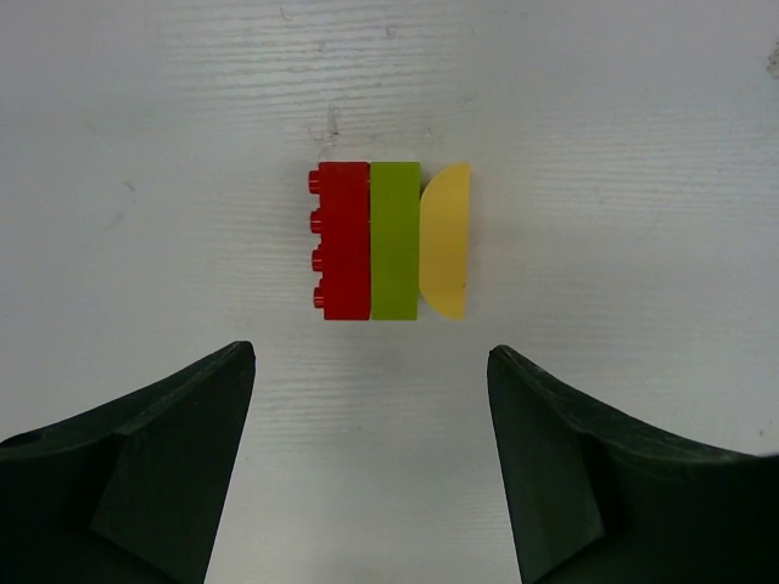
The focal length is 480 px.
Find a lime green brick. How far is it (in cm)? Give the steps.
Pixel: (396, 181)
Endpoints: (395, 162), (395, 319)
Apparent span = 319 - 162 = 157 px
Real span ≈ 6.2 cm
Depth = focal length * real span / apparent span = 480 * 6.2 / 157 = 19.0 cm
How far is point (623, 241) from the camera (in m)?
0.219
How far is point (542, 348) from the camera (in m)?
0.233
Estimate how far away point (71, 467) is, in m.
0.064
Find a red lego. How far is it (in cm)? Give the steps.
Pixel: (342, 183)
Endpoints: (339, 162), (341, 319)
Apparent span = sqrt((341 - 339)^2 + (319 - 162)^2) = 157 px
Real span ≈ 6.3 cm
Depth = focal length * real span / apparent span = 480 * 6.3 / 157 = 19.3 cm
